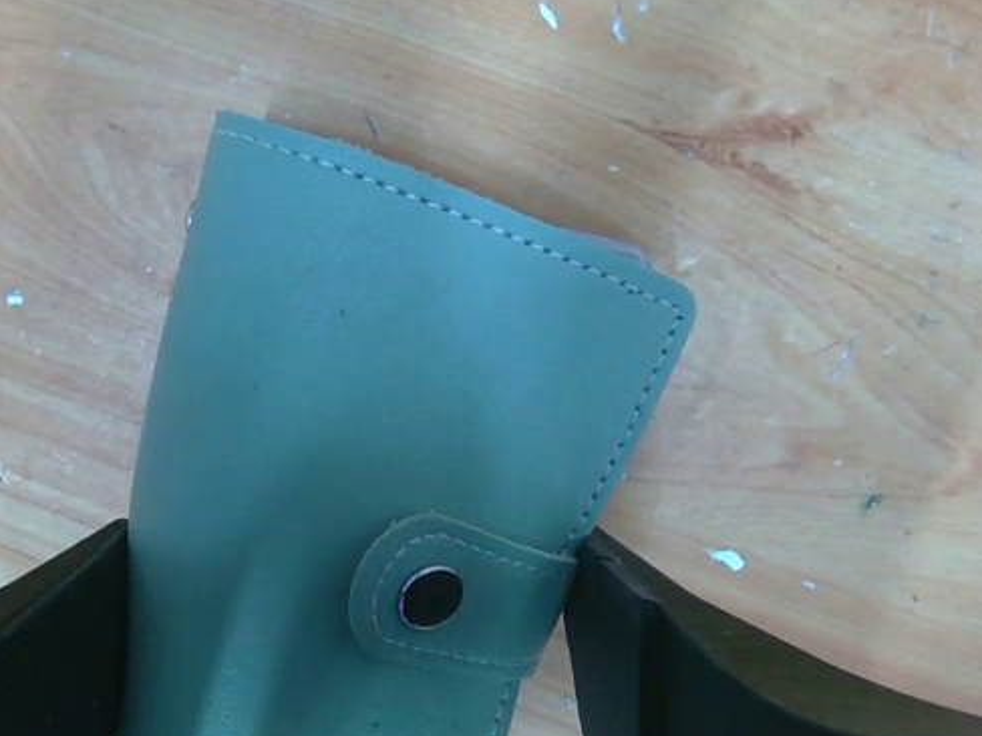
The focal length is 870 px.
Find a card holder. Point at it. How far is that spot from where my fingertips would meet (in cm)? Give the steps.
Where the fingertips would meet: pixel (355, 547), depth ≈ 14.9 cm
Card holder: pixel (425, 342), depth ≈ 11.5 cm
Ahead = object depth - fingertip depth = 11.5 - 14.9 = -3.4 cm
Right of the fingertips ≈ 1.1 cm
Down from the fingertips ≈ -3.1 cm
Distance = sqrt(ahead^2 + right^2 + down^2) = sqrt((-3.4)^2 + 1.1^2 + (-3.1)^2) = 4.7 cm
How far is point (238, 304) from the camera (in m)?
0.117
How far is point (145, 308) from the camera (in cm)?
14.8
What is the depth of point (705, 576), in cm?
15.5
